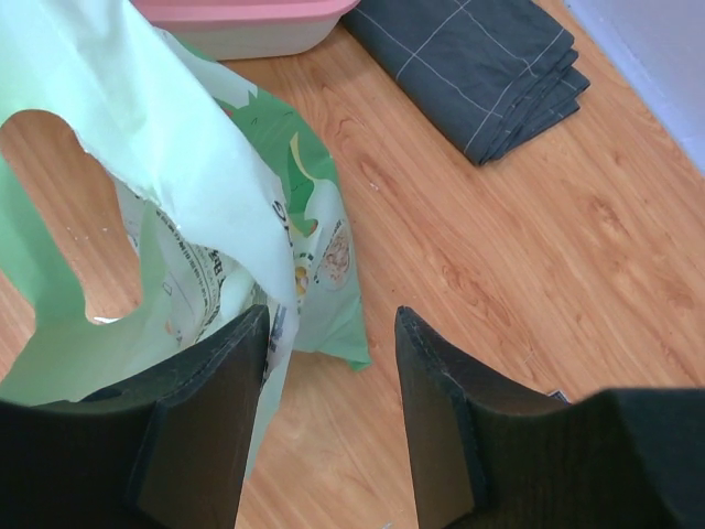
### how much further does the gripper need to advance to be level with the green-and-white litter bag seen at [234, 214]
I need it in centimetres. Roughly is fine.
The green-and-white litter bag seen at [234, 214] is 1 centimetre ahead.

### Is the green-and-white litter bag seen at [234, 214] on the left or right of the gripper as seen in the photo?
Left!

